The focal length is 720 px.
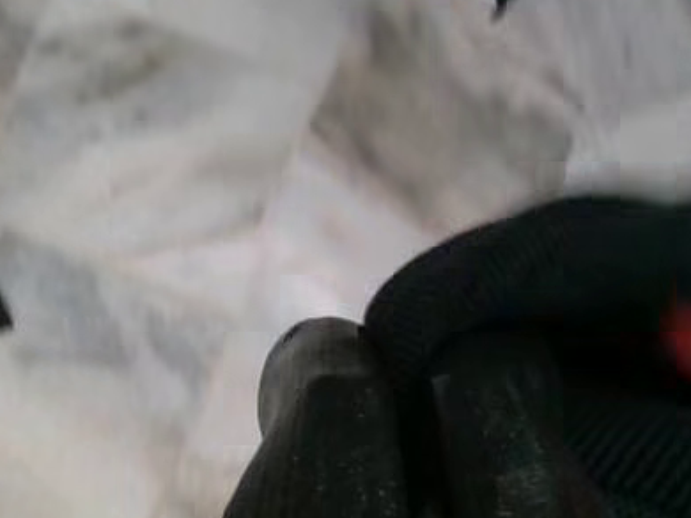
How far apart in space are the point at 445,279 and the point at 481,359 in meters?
0.012

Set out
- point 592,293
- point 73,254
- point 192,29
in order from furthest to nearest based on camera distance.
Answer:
point 192,29, point 73,254, point 592,293

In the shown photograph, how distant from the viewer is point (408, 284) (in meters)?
0.082

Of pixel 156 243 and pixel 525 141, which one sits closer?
pixel 156 243

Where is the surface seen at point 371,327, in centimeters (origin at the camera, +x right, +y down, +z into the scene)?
(0.3, 0.8, 8.0)

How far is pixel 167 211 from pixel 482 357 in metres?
0.750

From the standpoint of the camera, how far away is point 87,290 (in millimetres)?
739

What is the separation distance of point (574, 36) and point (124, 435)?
75.4 cm

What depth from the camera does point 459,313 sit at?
0.258ft

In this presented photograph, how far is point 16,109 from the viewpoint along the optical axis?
81.2cm

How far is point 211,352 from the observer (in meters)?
0.735

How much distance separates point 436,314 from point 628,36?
1029 mm

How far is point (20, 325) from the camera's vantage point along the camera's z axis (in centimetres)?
71.2

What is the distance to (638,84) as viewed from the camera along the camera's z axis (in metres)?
0.959

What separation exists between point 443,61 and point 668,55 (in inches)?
12.62

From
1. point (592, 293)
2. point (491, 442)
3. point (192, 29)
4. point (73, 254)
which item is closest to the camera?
point (491, 442)

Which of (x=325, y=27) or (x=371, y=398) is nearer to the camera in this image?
(x=371, y=398)

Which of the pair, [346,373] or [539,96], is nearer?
[346,373]

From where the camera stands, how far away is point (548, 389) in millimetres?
70

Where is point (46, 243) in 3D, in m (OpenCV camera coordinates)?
(-0.313, -0.015, 0.752)

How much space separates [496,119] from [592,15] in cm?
23.4

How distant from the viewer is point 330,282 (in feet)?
2.585

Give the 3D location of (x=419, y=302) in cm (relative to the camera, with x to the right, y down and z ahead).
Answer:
(0.8, 0.5, 7.9)
